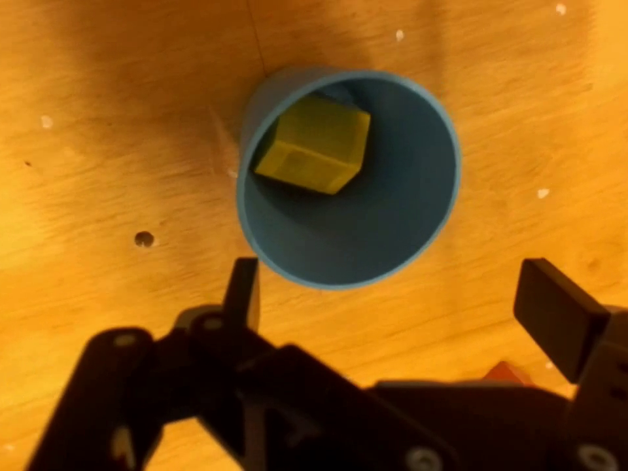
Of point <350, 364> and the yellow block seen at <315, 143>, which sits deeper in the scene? Point <350, 364> is further.
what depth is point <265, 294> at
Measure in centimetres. Maybe 27.2 cm.
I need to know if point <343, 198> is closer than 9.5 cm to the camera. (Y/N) N
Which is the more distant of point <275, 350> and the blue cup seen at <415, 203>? That's the blue cup seen at <415, 203>.
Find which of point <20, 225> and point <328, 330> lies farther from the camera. Point <328, 330> is further.
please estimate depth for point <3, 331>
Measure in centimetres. Its depth is about 24.5 cm.
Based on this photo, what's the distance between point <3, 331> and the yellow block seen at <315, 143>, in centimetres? Around 19.0 cm.
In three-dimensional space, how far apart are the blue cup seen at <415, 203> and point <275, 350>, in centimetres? The distance is about 10.8 cm.
